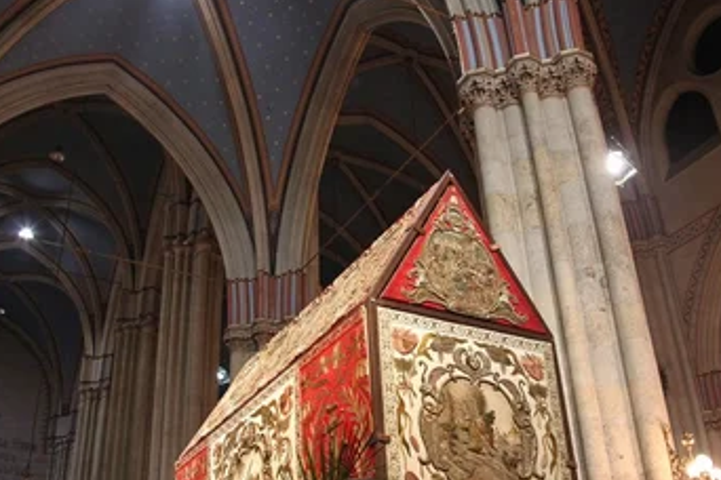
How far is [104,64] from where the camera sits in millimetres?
12717

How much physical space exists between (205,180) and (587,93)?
6747 millimetres

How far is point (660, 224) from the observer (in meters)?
14.6

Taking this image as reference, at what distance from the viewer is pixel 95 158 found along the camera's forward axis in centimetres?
1702

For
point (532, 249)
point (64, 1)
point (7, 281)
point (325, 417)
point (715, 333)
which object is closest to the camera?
point (325, 417)

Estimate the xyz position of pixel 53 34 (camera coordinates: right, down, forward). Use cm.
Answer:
(-442, -296, 1214)

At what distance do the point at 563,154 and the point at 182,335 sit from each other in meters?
7.49

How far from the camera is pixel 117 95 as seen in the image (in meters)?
12.9

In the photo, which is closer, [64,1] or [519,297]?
[519,297]

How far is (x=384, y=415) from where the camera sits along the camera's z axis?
2.65m

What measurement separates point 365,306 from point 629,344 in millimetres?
4468

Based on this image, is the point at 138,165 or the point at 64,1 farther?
the point at 138,165

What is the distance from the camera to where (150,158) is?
1673cm

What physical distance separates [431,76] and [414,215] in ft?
40.6

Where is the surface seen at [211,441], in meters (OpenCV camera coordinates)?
(-0.71, 0.96, 4.01)

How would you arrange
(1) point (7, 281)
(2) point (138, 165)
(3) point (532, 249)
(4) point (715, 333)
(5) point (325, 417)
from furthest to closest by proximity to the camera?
(1) point (7, 281) > (2) point (138, 165) > (4) point (715, 333) > (3) point (532, 249) > (5) point (325, 417)

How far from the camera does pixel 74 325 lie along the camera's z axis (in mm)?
22907

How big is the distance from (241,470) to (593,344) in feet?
13.2

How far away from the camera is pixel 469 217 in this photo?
3.57 metres

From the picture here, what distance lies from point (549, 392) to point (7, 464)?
21.1m

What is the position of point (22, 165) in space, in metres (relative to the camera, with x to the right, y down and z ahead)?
(-6.83, -1.51, 16.92)

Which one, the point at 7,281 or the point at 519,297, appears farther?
the point at 7,281

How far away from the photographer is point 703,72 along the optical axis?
15.0 m
